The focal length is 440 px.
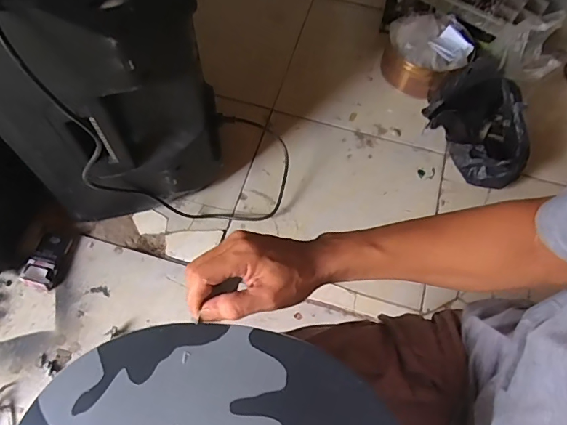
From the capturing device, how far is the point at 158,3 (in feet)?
1.652

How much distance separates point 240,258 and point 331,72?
0.830 m

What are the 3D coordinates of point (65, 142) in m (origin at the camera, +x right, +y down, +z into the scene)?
(-0.317, -0.101, 0.633)

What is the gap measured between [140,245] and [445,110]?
2.231 feet

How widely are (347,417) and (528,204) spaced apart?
256mm

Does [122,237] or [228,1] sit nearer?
[122,237]

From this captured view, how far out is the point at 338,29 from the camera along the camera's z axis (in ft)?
3.660

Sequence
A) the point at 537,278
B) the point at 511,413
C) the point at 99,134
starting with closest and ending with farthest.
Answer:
the point at 511,413 < the point at 537,278 < the point at 99,134

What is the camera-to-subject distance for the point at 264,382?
1.139 ft

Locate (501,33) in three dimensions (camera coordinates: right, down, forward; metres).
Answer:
(0.477, -0.392, 0.992)

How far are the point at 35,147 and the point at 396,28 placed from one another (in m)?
0.767

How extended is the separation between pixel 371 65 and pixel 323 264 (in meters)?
0.789

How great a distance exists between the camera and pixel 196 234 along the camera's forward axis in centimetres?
85.7

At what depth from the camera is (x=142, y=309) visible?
2.603 ft

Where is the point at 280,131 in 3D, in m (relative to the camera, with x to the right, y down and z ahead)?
(-0.008, -0.183, 1.004)

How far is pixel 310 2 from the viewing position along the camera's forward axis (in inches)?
44.99

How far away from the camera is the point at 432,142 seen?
0.975 m

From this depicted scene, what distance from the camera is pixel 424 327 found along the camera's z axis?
1.581 ft

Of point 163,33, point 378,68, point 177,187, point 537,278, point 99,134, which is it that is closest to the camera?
point 537,278

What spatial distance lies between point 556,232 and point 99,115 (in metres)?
0.547

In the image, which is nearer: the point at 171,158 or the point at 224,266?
the point at 224,266

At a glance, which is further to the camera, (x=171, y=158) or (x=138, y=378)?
(x=171, y=158)

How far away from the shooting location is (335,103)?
1.038 metres
